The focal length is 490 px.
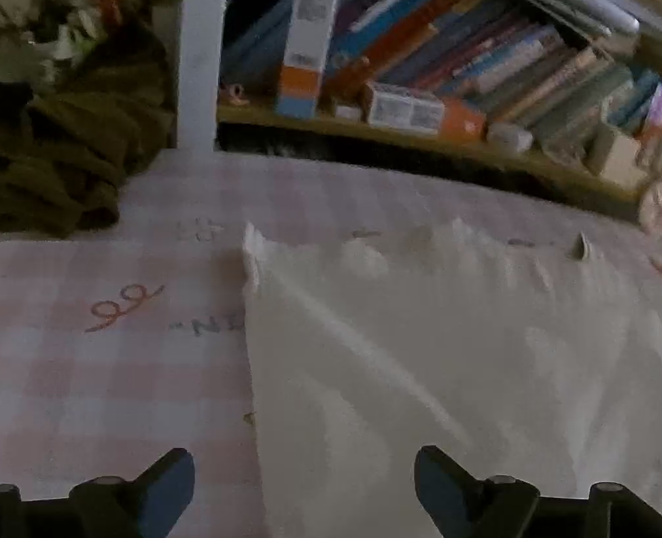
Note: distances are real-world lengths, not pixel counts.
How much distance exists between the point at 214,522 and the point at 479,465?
0.14 metres

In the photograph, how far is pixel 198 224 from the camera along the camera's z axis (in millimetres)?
364

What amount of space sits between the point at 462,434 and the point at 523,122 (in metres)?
0.49

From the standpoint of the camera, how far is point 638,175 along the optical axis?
61.0 cm

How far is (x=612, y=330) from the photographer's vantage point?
1.194 ft

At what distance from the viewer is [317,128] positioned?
506mm

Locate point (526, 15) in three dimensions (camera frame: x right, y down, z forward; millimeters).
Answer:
(240, -319, 511)

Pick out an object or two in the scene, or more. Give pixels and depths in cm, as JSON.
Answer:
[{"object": "white garment", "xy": [469, 358], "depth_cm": 29.7}, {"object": "bookshelf", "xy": [469, 63], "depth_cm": 54.2}, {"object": "pink checked cloth", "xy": [42, 358], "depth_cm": 23.1}]

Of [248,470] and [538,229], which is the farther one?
[538,229]

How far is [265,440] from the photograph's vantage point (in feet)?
0.72

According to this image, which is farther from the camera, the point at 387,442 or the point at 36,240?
the point at 36,240

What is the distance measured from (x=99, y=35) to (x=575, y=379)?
0.60 m

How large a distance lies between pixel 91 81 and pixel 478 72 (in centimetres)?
43.4

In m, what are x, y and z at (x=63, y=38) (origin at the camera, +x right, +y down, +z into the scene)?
(-0.324, -0.301, 0.498)

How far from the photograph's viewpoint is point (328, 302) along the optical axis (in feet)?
1.03

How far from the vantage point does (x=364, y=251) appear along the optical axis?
37.5cm

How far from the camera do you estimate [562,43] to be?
0.56m

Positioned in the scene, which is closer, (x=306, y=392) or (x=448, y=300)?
(x=306, y=392)
